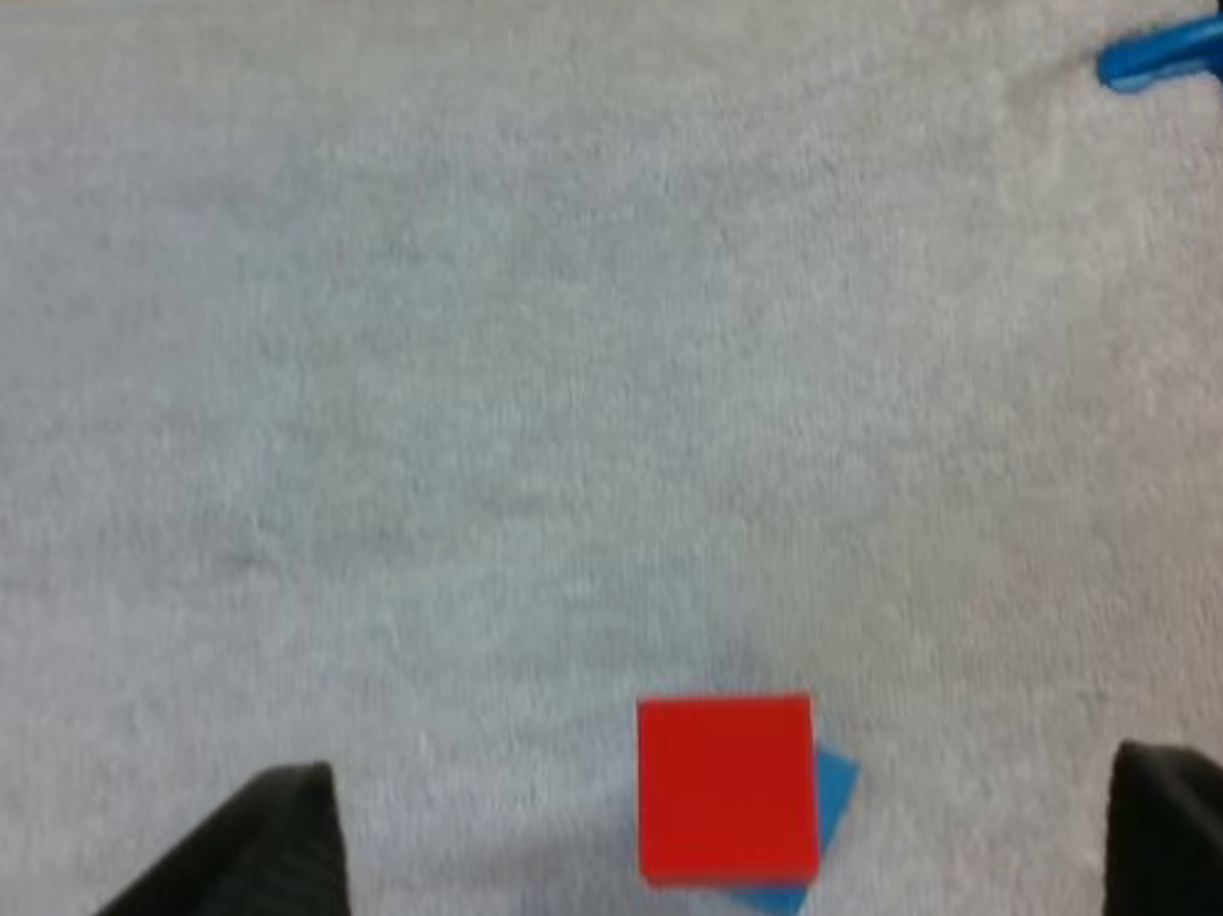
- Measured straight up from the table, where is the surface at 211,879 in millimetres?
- 302 millimeters
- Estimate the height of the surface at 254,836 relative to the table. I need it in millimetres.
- 297 millimeters
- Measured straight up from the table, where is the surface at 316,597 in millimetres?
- 0 millimeters
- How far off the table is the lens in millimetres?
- 397 millimeters
